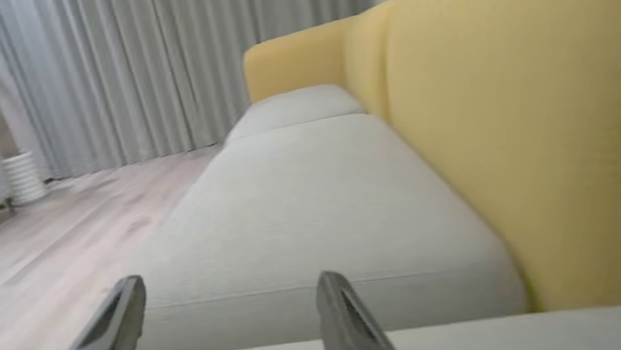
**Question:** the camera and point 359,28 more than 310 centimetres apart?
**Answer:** No

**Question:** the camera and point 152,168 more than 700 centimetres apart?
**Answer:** No

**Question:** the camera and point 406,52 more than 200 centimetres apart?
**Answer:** No

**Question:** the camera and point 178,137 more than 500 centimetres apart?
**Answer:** No

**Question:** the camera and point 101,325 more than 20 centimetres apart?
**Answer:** No

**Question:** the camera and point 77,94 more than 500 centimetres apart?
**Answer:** No

